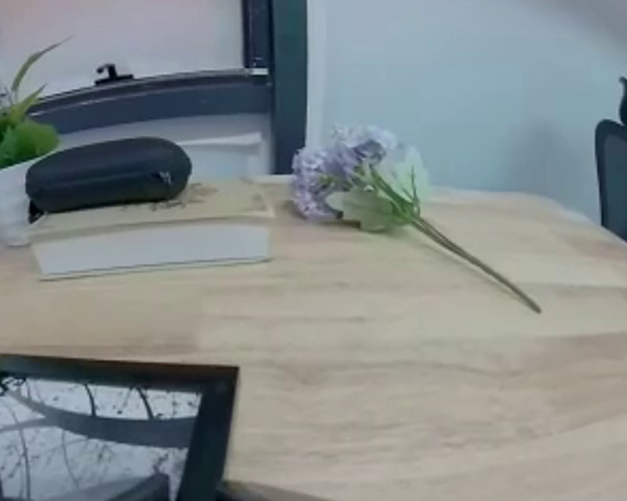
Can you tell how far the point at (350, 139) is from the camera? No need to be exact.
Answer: Approximately 40 centimeters.
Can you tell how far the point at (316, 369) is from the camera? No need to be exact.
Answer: Approximately 17 centimeters.
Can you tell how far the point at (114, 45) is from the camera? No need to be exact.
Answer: Approximately 75 centimeters.
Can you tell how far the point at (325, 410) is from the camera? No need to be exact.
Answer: Approximately 15 centimeters.
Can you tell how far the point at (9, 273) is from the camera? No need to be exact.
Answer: Approximately 23 centimeters.
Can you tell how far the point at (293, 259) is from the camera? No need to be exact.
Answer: Approximately 30 centimeters.
